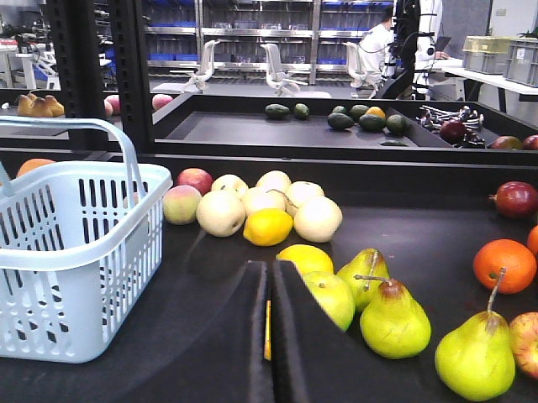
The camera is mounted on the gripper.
Which way should you move, and how far in each direction, so you point directly at the yellow-green pear @ [395, 322], in centimetres? Digits only. Positive means right and up. Answer: (14.0, -22.5)
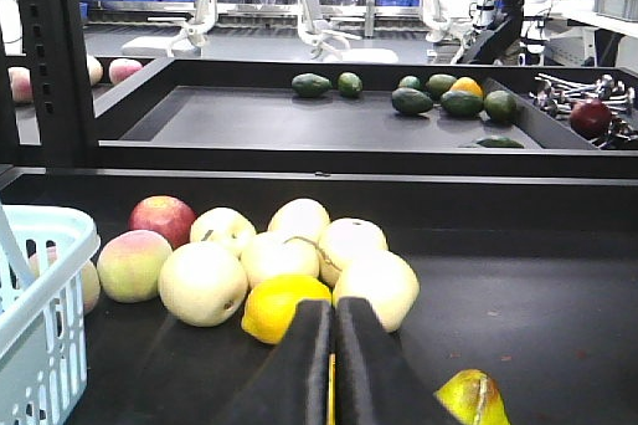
Which way should you move, and how far in each direction, so you point directly at the yellow-green pear @ [469, 395], in centimetres? Digits only. Positive means right and up. Answer: (9.5, -20.2)
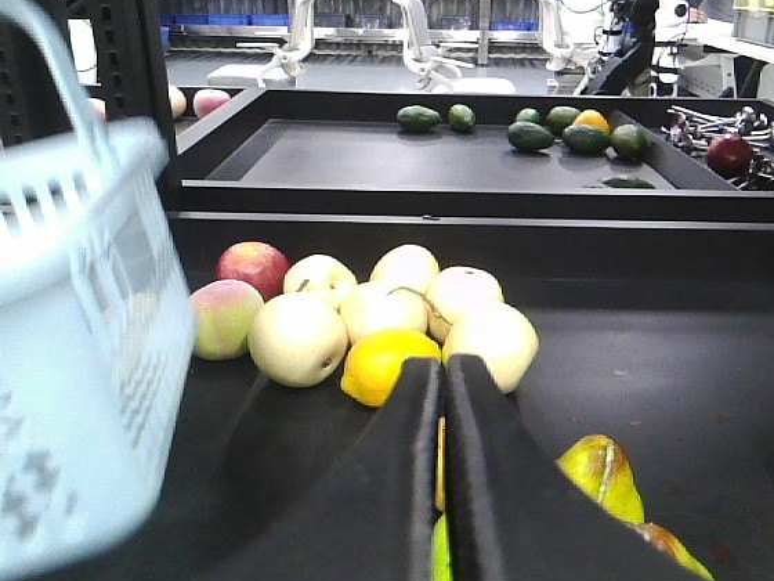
Which way should you move, and how far in each direction, so you point directly at the yellow-green pear @ [595, 464], in centimetres? Digits only. Positive means right and up. Answer: (9.5, -20.3)
